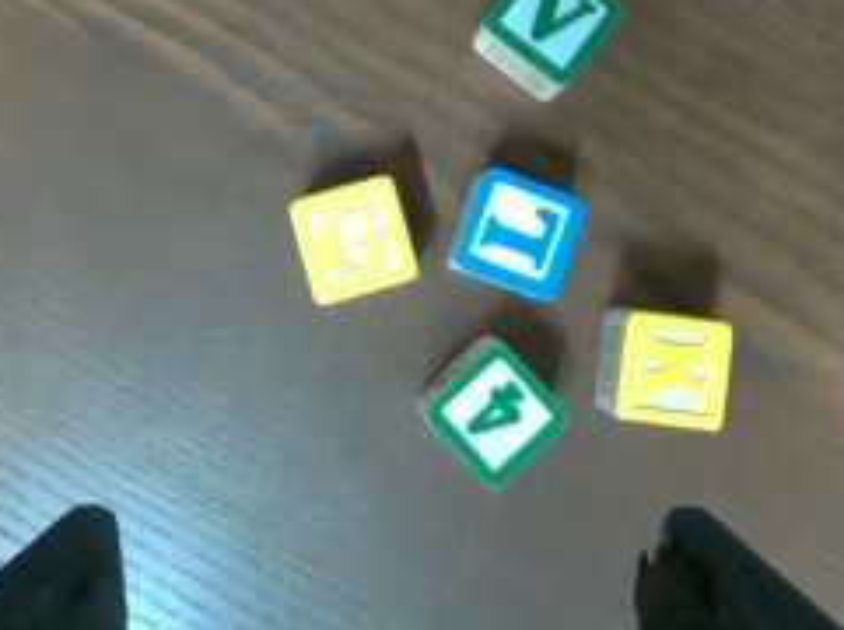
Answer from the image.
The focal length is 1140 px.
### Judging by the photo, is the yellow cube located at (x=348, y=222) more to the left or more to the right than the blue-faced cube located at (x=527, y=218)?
left

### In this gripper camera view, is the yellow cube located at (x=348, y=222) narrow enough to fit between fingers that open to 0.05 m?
yes

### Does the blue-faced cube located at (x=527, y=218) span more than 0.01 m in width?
yes

